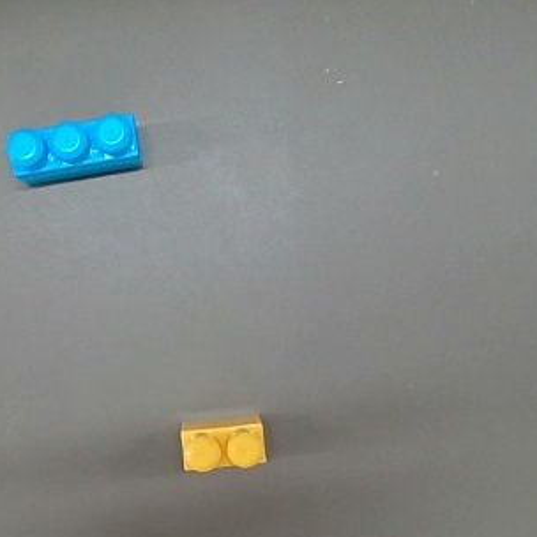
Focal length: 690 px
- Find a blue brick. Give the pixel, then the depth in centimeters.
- <73, 147>, 49 cm
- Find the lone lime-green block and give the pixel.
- I can't tell, because I don't see any lone lime-green block.
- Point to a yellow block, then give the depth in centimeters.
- <223, 442>, 52 cm
